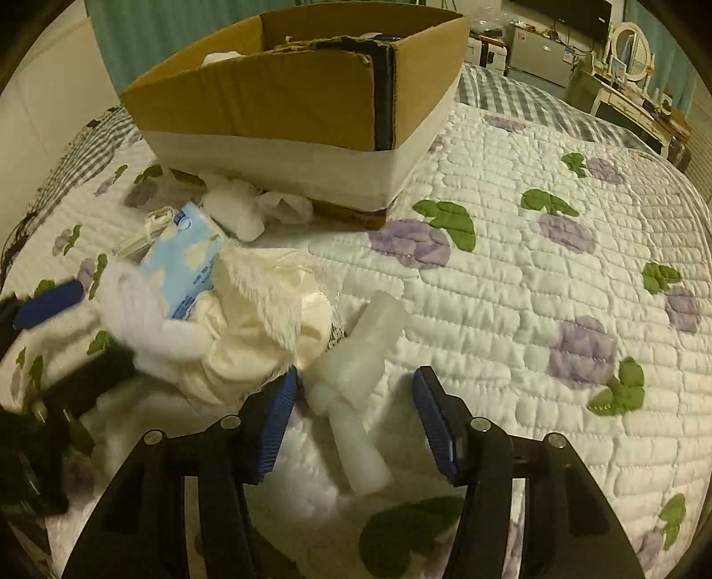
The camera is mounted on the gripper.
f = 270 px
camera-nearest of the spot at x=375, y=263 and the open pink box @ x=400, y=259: Not in view
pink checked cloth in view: 0
open cardboard box in view: 1
the spot at x=296, y=360 distance from lens: 10.9 centimeters
